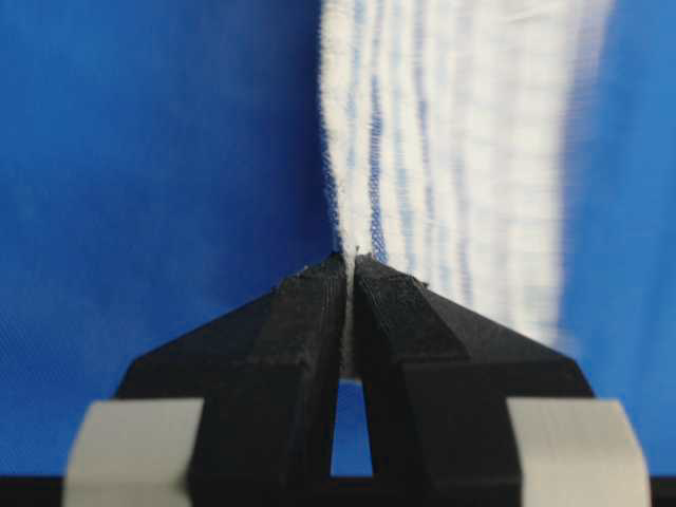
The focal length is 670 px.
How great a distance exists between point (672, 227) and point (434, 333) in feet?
0.677

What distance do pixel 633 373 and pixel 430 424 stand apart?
0.724 feet

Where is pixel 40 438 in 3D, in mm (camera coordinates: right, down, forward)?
(-102, 64, 237)

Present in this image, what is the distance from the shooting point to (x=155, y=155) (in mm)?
242

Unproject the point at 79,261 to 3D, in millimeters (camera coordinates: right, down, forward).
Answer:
(-88, 1, 237)

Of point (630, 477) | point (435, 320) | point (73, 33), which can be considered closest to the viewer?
point (630, 477)

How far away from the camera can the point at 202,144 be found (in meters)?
0.244

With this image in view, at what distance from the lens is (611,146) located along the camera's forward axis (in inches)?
9.77

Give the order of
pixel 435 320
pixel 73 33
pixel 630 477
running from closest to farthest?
pixel 630 477
pixel 435 320
pixel 73 33

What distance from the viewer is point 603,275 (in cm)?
25.3

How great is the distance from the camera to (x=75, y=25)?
23.3cm

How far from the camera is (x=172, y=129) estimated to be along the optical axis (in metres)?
0.242

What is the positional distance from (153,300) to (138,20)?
100 mm

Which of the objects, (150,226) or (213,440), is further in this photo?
(150,226)

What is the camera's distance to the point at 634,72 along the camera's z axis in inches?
9.61

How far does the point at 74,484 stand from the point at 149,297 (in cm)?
18.0

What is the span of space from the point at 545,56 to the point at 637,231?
0.252 ft

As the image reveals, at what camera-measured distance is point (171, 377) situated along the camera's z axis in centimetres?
7.7

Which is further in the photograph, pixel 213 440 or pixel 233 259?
pixel 233 259

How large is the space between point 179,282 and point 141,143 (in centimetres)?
5.2

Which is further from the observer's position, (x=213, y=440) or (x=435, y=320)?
(x=435, y=320)

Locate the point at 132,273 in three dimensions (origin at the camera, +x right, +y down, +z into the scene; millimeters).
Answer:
(-70, 5, 240)

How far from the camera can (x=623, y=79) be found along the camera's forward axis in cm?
24.4
